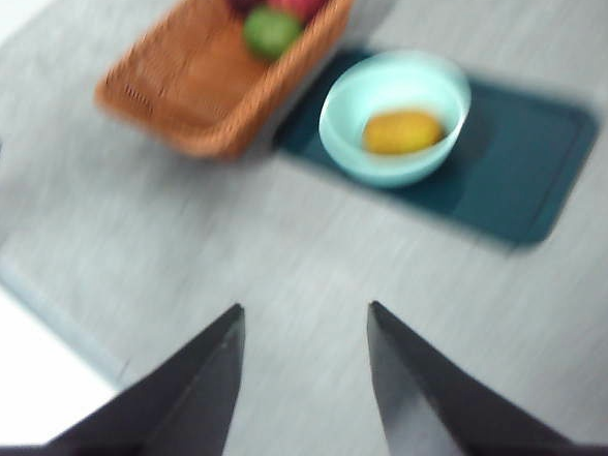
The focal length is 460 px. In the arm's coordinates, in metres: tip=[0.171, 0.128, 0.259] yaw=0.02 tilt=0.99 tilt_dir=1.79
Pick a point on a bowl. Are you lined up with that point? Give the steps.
Bowl: at (400, 79)
Going straight down, the gripper lands at: (405, 443)
Offset right in the image ≈ 0.034 m
Offset up in the image ≈ 0.292 m
Image right, in the arm's axes = (cos(yaw), sin(yaw)) = (cos(0.02), sin(0.02)) = (1.000, 0.020)
Image up, in the arm's axes = (-sin(yaw), cos(yaw)) = (-0.020, 1.000)
Move = offset right × image right + offset up × image up = 0.034 × (1.000, 0.020) + 0.292 × (-0.020, 1.000) = (0.028, 0.293) m
Goal = tip + move = (0.171, 0.128) + (0.028, 0.293) = (0.199, 0.421) m
Length of the move = √(0.028² + 0.293²) = 0.294 m
Lined up (within 0.02 m)? 0.294 ≥ 0.02, so no
